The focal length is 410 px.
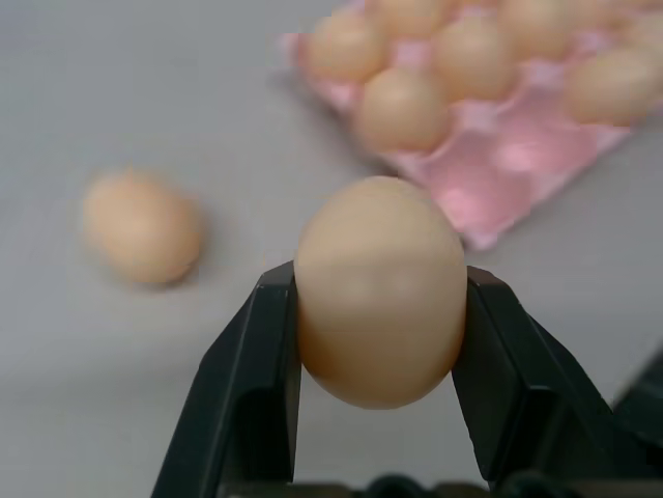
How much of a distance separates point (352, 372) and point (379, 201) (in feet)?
0.113

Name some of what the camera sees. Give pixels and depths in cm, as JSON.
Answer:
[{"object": "loose eggs", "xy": [380, 292], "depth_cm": 7.5}]

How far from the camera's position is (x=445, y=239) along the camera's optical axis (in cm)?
8.2

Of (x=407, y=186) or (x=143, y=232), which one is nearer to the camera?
(x=407, y=186)

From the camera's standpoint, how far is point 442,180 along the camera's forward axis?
181 millimetres

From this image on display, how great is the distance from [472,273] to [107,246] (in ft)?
0.418

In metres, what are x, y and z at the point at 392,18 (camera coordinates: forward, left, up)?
(0.197, -0.029, 0.112)

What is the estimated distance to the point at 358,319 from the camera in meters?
0.076

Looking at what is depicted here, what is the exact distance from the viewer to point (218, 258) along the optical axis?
165mm

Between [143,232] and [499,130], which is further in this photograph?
[499,130]

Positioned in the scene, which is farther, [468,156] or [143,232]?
[468,156]

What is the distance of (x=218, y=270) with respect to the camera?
0.535 ft

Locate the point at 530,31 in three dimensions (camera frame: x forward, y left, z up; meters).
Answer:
(0.195, -0.095, 0.105)

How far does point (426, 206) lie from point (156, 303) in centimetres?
11.4

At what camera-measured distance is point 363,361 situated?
0.256ft

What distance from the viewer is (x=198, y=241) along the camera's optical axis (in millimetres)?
153

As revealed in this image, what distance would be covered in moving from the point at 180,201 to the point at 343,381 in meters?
0.100

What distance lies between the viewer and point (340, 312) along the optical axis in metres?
0.077
